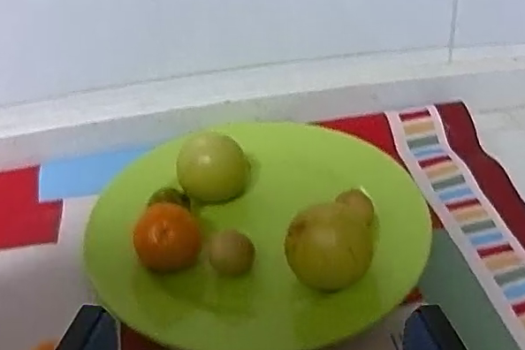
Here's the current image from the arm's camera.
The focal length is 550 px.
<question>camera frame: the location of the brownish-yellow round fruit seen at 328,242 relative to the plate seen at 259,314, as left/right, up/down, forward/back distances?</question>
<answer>Right 3.6 cm, then up 4.2 cm, then back 1.1 cm.</answer>
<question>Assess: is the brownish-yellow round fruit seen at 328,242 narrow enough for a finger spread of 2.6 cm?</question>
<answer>No.</answer>
